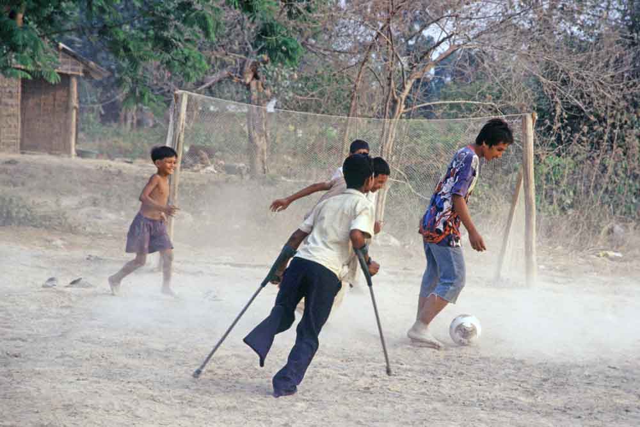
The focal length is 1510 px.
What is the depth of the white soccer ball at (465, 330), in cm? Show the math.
Opposite edges: (449, 330), (481, 330)
Real span ≈ 25.5 cm
Apparent span = 481 - 449 = 32 px
Distance = focal length * real span / apparent span = 1510 * 25.5 / 32 = 1203.3 cm
